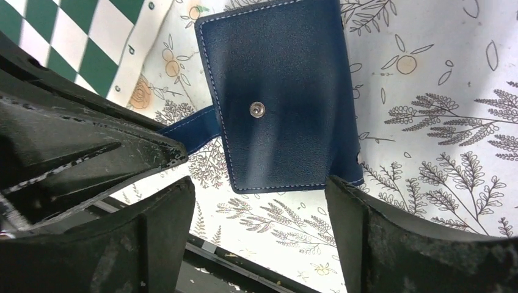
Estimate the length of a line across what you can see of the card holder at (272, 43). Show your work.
Physical span ~ 7.6 cm
Edges: (214, 108), (352, 87)
Span in the image = sqrt((352 - 214)**2 + (108 - 87)**2) = 140 px
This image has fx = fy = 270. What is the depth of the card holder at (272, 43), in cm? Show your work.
Distance = focal length * physical span / span in the image = 270 * 7.6 / 140 = 14.7 cm
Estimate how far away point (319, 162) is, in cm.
14.7
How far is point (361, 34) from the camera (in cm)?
13.8
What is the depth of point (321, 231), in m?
0.18
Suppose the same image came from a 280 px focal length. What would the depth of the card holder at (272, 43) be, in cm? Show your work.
Distance = focal length * physical span / span in the image = 280 * 7.6 / 140 = 15.2 cm
